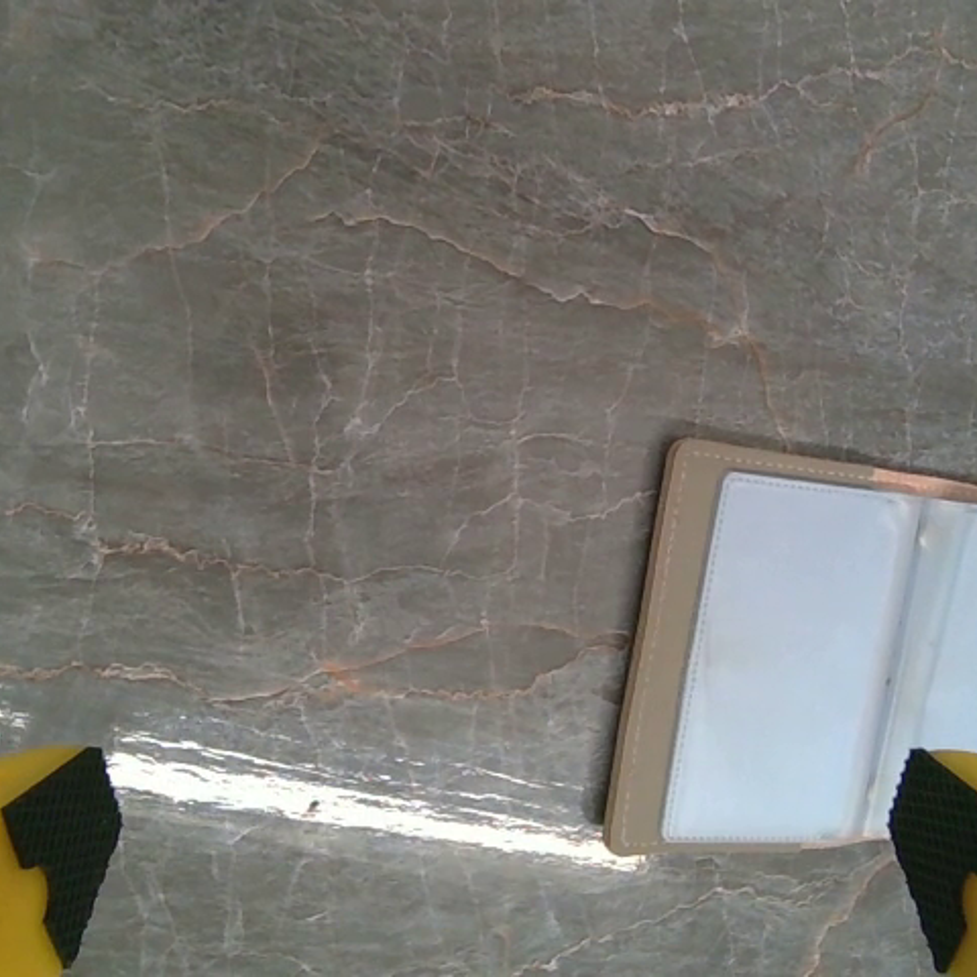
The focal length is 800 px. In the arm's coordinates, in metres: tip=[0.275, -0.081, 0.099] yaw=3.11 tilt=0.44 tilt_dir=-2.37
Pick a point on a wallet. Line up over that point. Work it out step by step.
Wallet: at (843, 615)
Where the gripper would land: (380, 594)
Offset right in the picture ≈ 0.118 m
Offset up in the picture ≈ -0.014 m
Picture right, in the arm's axes = (cos(yaw), sin(yaw)) = (cos(3.11), sin(3.11)) = (-1.000, 0.032)
Picture up, in the arm's axes = (-sin(yaw), cos(yaw)) = (-0.032, -1.000)
Move = offset right × picture right + offset up × picture up = 0.118 × (-1.000, 0.032) + (-0.014) × (-0.032, -1.000) = (-0.118, 0.018) m
New position = tip + move = (0.275, -0.081) + (-0.118, 0.018) = (0.157, -0.063) m
Distance to move = √((-0.118)² + 0.018²) = 0.119 m
Lined up before moving (within 0.02 m)? 0.119 ≥ 0.02, so no
